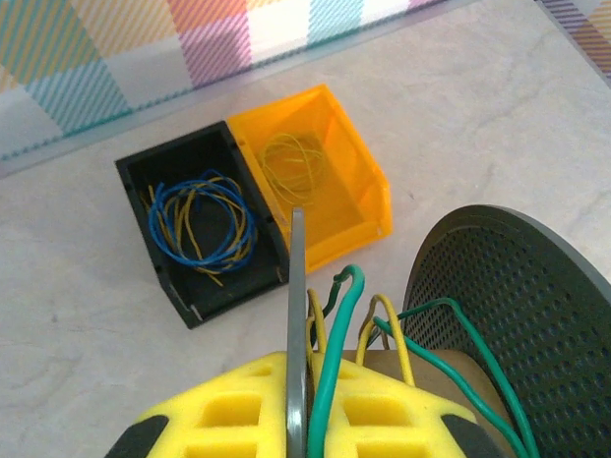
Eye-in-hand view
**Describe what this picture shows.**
A yellow gripper with a thin grey blade-like part is seen from above, with green and yellow wires near it, a dark perforated object to the right, and a black bin and an orange bin holding coils of wire.

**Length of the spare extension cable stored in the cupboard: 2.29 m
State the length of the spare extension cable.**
2.29 m

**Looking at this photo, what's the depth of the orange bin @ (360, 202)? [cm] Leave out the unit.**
46.3

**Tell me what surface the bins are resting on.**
They are on a pale, marble-like surface.

